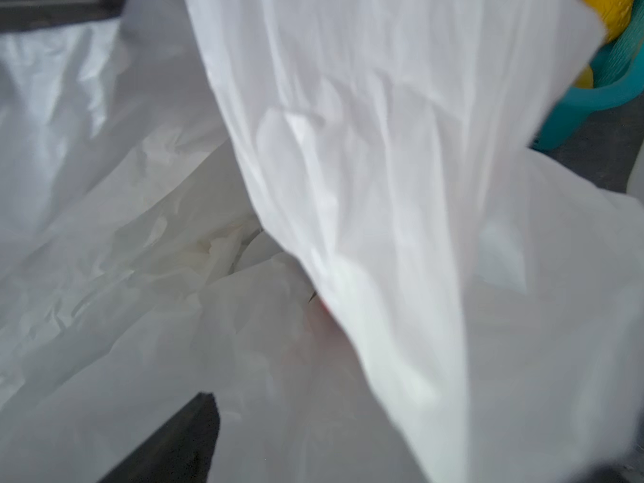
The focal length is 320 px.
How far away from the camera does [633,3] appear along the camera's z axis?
0.264 meters

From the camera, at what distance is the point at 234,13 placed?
0.066m

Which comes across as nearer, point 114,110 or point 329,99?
point 329,99

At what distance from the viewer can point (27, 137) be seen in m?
0.105

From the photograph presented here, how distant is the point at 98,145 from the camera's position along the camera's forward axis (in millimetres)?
109

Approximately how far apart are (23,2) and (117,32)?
0.069 ft

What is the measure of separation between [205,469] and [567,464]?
9.0 centimetres

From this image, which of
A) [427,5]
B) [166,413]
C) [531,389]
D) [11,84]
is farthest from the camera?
[166,413]

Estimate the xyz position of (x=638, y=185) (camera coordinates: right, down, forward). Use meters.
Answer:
(0.168, -0.027, 0.150)

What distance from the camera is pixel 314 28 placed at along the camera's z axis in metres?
0.061

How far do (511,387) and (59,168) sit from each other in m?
0.143

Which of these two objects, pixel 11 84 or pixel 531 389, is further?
pixel 11 84

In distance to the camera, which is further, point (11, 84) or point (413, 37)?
point (11, 84)

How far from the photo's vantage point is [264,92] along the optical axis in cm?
6.5

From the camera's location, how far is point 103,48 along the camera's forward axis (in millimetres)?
90

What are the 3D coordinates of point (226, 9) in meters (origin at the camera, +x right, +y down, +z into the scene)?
(-0.019, -0.045, 0.067)

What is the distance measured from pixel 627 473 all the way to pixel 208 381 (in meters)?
0.282

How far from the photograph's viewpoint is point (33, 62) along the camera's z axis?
9.6 centimetres

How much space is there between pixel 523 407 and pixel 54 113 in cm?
14.8

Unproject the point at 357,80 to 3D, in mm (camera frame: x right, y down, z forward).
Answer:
(7, -28, 58)

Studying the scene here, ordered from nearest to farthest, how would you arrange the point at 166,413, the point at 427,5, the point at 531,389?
the point at 427,5 → the point at 531,389 → the point at 166,413

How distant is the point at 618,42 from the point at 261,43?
361mm

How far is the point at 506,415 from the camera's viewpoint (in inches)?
2.92
